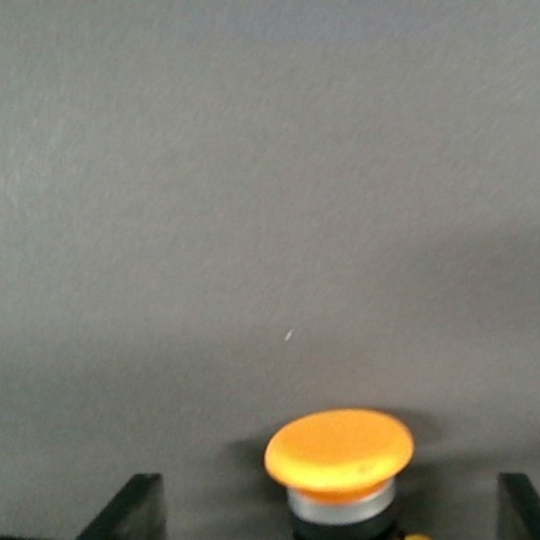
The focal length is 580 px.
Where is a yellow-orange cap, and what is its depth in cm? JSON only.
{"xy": [334, 454], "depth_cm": 14.9}
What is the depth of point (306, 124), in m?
0.160
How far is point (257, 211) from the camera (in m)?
0.164
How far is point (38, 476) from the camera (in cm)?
17.7
